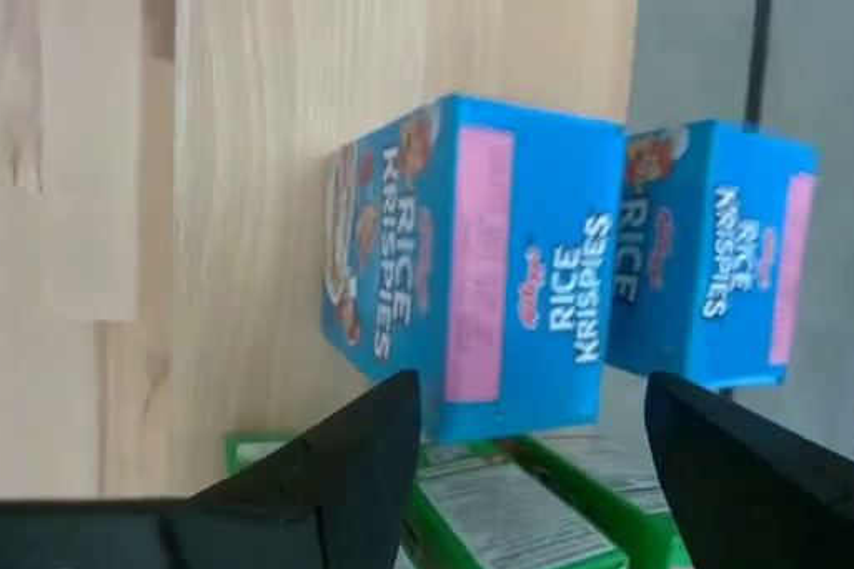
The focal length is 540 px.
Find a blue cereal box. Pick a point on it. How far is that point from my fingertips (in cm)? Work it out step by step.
Where the fingertips would meet: at (538, 395), depth ~ 10.9 cm
Blue cereal box: at (473, 190), depth ~ 10.5 cm
Ahead = object depth - fingertip depth = 10.5 - 10.9 = -0.4 cm
Right of the fingertips ~ -1.3 cm
Down from the fingertips ~ -4.1 cm
Straight-line distance = sqrt(ahead**2 + right**2 + down**2) = sqrt((-0.4)**2 + (-1.3)**2 + (-4.1)**2) = 4.3 cm
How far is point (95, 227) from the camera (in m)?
0.30
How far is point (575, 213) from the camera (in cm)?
11.7
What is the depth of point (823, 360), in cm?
203.3
